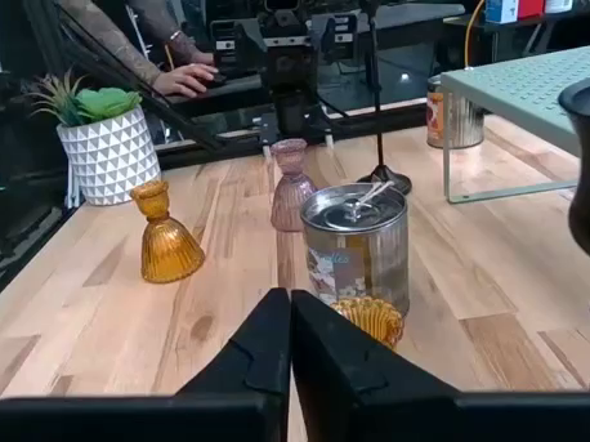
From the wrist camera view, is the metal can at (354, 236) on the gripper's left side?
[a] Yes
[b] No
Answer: [b]
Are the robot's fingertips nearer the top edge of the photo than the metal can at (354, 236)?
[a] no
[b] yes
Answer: [a]
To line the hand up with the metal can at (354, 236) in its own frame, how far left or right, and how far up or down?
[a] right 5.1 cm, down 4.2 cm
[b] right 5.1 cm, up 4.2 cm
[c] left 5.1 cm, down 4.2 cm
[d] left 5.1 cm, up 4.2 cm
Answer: [a]
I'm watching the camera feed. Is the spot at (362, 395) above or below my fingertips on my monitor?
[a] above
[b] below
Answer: [b]
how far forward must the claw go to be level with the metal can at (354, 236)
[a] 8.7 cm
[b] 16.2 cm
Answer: [b]
